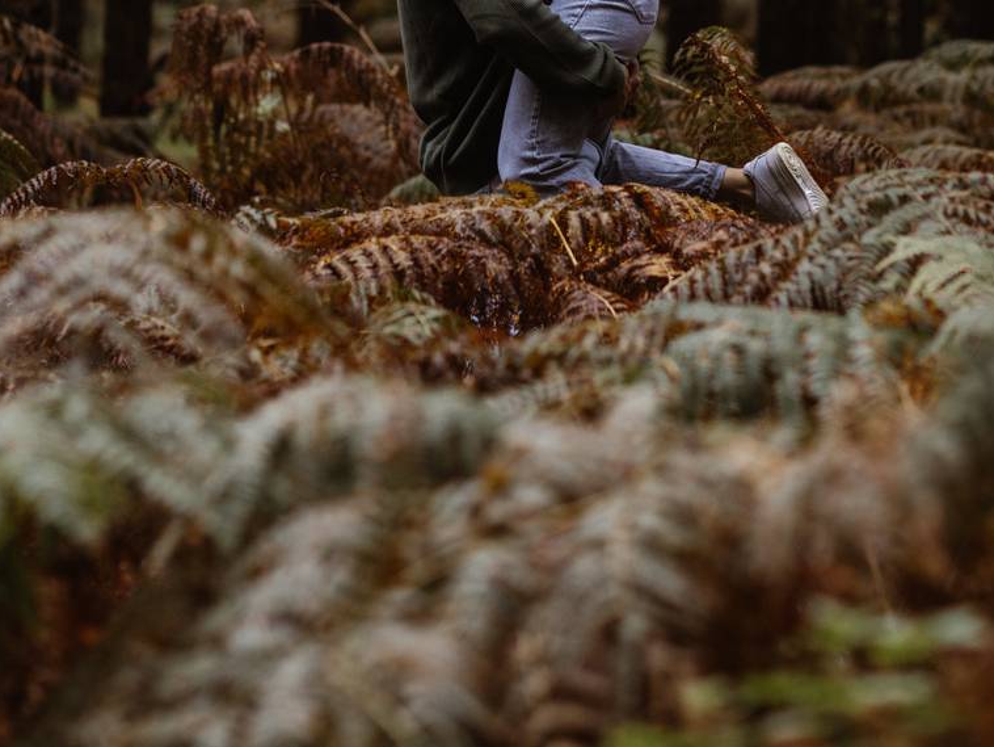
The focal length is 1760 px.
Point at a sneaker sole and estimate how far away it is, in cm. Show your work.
Location: (801, 176)
Edges: (779, 143), (822, 208)
Size in pixels = √((822 - 779)² + (208 - 143)²) = 78 px
True size ≈ 16.2 cm
Depth = focal length · true size / size in pixels = 1760 · 16.2 / 78 = 365.5 cm
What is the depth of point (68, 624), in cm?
233.1
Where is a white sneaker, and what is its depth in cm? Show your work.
Location: (784, 185)
Edges: (758, 155), (811, 215)
Size in pixels = √((811 - 758)² + (215 - 155)²) = 80 px
True size ≈ 16.8 cm
Depth = focal length · true size / size in pixels = 1760 · 16.8 / 80 = 369.6 cm
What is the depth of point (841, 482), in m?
2.164
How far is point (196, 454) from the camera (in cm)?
227.8
